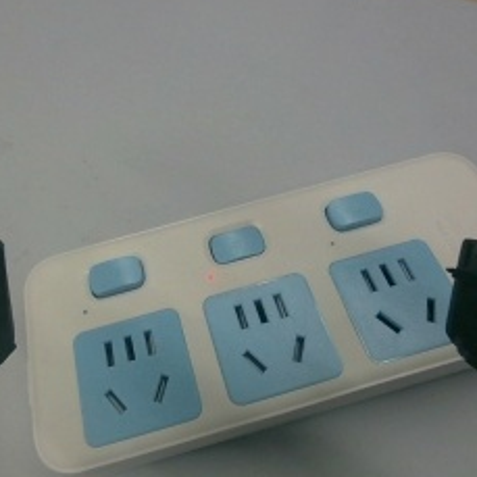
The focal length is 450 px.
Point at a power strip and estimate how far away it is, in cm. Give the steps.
Position in the image: (248, 315)
Edge pixels: (248, 205), (305, 412)
Size in pixels = √((305 − 248)² + (412 − 205)²) = 215 px
Real size ≈ 7.0 cm
Depth = focal length × real size / size in pixels = 450 × 7.0 / 215 = 14.7 cm
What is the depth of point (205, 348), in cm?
13.6
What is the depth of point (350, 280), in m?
0.143
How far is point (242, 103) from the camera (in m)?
0.230
